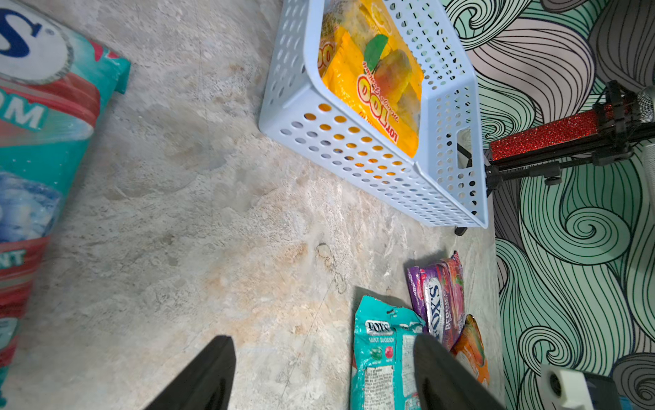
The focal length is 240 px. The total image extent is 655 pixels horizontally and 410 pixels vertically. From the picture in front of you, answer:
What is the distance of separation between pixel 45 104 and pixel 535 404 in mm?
951

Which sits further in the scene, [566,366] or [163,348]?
[566,366]

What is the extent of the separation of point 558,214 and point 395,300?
0.672 m

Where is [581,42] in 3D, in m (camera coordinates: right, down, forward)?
(0.488, -0.291, 0.476)

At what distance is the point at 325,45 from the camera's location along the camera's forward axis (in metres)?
0.209

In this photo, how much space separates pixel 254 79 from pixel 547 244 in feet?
2.766

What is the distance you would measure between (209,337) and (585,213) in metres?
0.901

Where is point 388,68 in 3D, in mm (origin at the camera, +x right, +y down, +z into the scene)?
(67, -141, 269)

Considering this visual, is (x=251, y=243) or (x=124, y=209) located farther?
(x=251, y=243)

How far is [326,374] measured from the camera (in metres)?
0.214

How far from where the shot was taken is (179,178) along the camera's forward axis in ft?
0.503

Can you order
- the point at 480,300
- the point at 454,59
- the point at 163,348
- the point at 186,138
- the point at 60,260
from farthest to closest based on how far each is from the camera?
the point at 480,300 → the point at 454,59 → the point at 186,138 → the point at 163,348 → the point at 60,260

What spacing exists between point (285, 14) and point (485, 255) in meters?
0.651

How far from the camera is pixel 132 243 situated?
132 millimetres

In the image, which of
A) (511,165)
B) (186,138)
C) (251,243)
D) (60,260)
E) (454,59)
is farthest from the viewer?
(511,165)

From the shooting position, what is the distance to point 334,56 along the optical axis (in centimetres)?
19.9

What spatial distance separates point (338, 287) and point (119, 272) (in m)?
0.174

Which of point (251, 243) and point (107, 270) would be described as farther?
point (251, 243)

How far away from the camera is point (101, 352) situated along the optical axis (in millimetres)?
117

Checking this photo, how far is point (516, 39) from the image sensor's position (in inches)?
19.14

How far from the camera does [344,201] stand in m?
0.262

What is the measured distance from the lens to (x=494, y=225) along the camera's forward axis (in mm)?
767

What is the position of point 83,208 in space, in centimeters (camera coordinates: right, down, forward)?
(-12.6, 0.1, 12.1)
